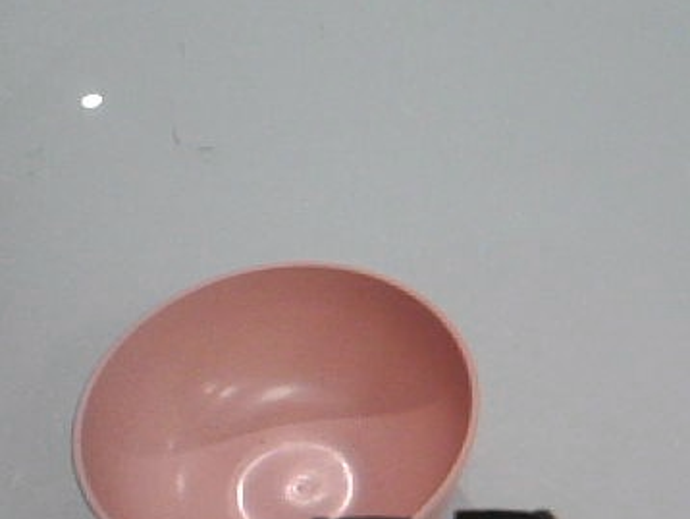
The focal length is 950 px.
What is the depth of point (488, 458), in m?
0.372
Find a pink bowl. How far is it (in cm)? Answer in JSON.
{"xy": [286, 398], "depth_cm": 37.2}
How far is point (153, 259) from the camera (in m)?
0.460
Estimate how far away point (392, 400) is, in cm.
36.1
